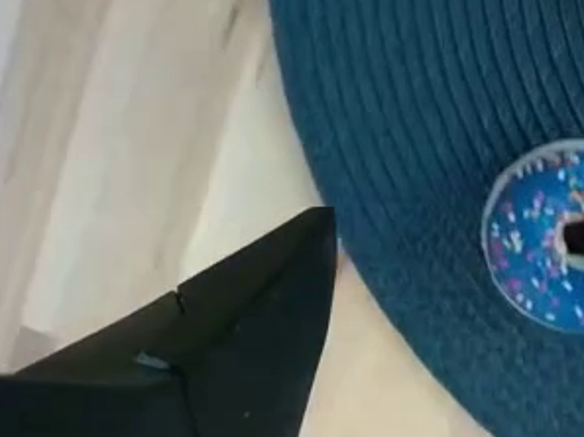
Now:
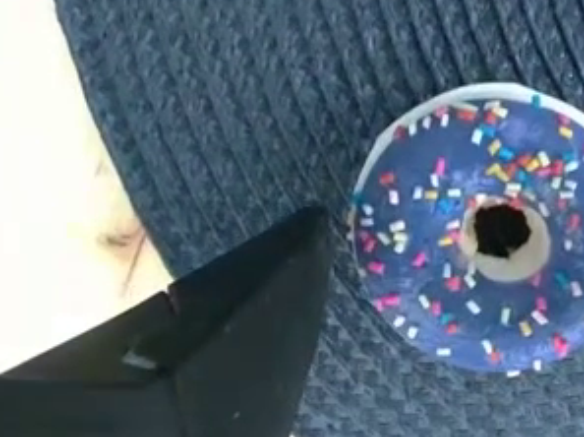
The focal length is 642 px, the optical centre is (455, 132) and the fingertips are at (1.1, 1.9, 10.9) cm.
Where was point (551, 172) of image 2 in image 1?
out of view
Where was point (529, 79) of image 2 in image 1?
out of view
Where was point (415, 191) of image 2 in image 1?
[525, 213]
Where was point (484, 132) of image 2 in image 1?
[566, 172]
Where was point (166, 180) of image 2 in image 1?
[360, 222]
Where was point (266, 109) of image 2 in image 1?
[421, 169]
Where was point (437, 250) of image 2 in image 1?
[541, 250]
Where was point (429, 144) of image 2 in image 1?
[531, 182]
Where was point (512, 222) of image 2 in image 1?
out of view
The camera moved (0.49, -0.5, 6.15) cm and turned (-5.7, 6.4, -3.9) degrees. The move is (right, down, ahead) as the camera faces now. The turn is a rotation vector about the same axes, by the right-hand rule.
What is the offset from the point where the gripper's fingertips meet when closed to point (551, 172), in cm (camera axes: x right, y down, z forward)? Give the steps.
Same point in image 1: out of view, so can't triangulate
Depth ≈ 10.1 cm
Right of the camera = (x - centre x) · depth / focal length = (551 - 455) · 10.1 / 642 = 1.5 cm
Down from the camera = (y - centre y) · depth / focal length = (172 - 132) · 10.1 / 642 = 0.6 cm
From the fingertips = (right, down, depth) - fingertips = (1.5, 0.6, 10.1) - (1.1, 1.9, 10.9) = (0.4, -1.3, -0.8) cm
Between the fingers? maybe
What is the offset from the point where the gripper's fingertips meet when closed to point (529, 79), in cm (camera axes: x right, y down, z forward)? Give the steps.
Same point in image 1: out of view, so can't triangulate
Depth ≈ 11.7 cm
Right of the camera = (x - centre x) · depth / focal length = (529 - 455) · 11.7 / 642 = 1.3 cm
Down from the camera = (y - centre y) · depth / focal length = (79 - 132) · 11.7 / 642 = -1.0 cm
From the fingertips = (right, down, depth) - fingertips = (1.3, -1.0, 11.7) - (1.1, 1.9, 10.9) = (0.2, -2.9, 0.8) cm
Between the fingers? no
